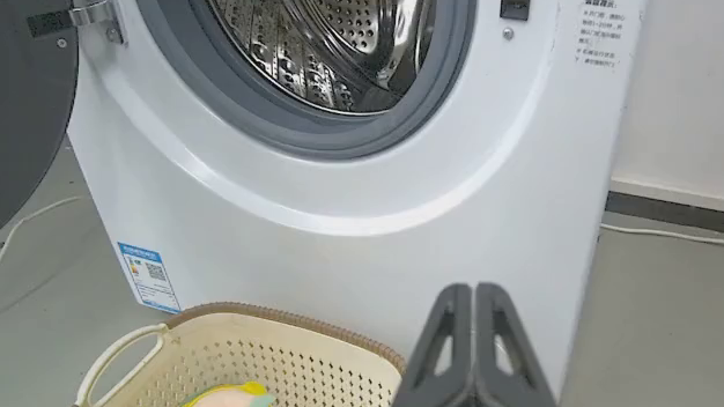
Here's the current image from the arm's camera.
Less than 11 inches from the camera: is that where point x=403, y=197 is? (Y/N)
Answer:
N
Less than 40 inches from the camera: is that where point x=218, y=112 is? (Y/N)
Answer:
Y
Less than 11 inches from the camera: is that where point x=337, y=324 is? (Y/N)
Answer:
N
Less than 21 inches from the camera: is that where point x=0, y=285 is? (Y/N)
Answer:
N
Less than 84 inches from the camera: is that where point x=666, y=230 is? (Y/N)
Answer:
Y
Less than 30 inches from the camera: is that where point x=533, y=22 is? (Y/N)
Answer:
Y
